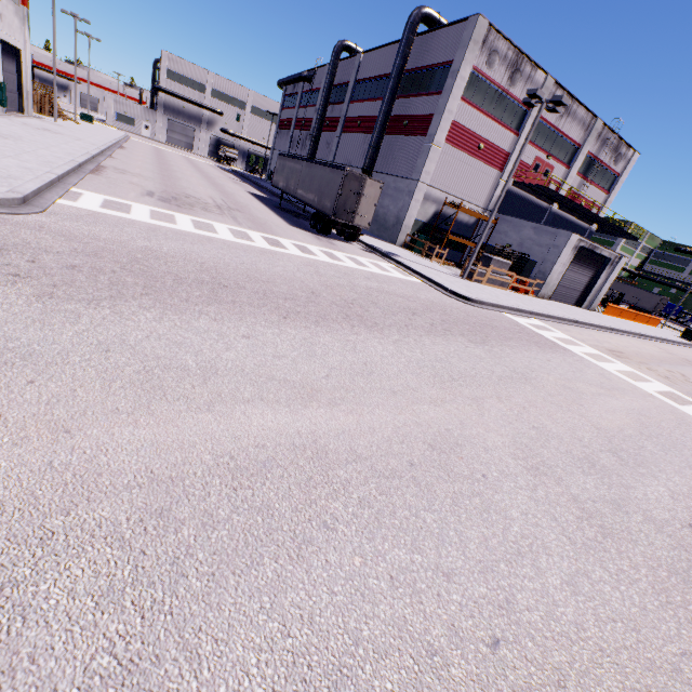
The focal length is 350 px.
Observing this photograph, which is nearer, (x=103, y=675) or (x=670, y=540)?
(x=103, y=675)

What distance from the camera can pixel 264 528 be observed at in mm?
3074

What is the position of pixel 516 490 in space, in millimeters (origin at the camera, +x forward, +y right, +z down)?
(4699, 2313, 1960)

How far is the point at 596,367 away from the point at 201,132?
3309 inches

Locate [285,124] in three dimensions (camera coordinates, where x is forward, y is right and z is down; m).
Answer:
(52.03, -9.02, -33.25)

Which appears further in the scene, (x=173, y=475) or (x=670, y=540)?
(x=670, y=540)

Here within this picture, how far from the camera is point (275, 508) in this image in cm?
328

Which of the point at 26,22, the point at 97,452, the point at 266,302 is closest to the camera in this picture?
the point at 97,452

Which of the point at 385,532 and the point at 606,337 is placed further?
the point at 606,337

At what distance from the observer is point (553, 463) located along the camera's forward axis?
5.64 metres

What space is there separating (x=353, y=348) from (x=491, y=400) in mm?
3039

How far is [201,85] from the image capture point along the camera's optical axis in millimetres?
68500

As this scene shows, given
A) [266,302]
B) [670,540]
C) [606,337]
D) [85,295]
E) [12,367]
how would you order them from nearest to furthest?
1. [12,367]
2. [670,540]
3. [85,295]
4. [266,302]
5. [606,337]

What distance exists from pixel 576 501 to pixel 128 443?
5.77 meters

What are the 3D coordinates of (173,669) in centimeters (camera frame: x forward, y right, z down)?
(208, -104, 195)

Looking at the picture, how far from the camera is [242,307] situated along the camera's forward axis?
290 inches

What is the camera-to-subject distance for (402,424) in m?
5.28

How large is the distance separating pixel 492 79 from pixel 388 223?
1186 centimetres

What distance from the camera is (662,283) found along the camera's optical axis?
7606cm

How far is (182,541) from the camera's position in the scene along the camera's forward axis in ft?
9.05

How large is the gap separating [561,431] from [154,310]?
7.97 meters

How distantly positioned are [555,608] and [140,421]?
14.9ft

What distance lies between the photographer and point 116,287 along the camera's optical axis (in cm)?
638
